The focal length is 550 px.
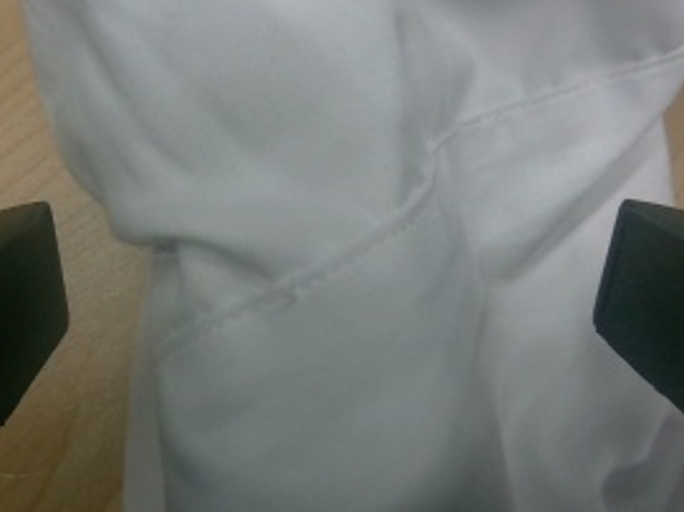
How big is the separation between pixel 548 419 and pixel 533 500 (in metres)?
0.017

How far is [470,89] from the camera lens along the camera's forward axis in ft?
0.451

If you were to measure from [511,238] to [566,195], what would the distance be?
0.060 feet

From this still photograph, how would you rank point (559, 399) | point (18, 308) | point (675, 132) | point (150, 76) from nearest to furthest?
point (18, 308) → point (150, 76) → point (559, 399) → point (675, 132)

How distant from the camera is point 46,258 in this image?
8.4cm

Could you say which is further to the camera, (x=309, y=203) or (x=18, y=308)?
(x=309, y=203)

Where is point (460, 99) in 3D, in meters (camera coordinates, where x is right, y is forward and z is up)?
(0.029, 0.137, 0.039)

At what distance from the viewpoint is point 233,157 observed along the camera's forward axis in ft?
0.343

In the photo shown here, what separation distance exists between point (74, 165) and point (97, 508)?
77 mm

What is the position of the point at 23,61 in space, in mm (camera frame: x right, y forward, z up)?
(-83, 134, 51)

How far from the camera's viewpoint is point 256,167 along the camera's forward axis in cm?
10.5

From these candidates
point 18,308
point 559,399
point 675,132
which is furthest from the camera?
point 675,132

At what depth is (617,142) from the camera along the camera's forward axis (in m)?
0.141

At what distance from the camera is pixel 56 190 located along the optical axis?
12.9cm

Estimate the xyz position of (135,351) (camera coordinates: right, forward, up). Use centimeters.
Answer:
(-4.8, 12.4, -2.2)

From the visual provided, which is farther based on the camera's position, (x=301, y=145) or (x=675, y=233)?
(x=301, y=145)

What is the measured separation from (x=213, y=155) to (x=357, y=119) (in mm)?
29

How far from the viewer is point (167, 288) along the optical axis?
0.351ft

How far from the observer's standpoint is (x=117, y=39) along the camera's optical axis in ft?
0.323

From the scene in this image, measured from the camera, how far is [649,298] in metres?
0.085

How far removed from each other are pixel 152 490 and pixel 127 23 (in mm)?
97

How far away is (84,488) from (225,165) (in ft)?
0.257

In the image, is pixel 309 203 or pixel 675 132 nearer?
pixel 309 203
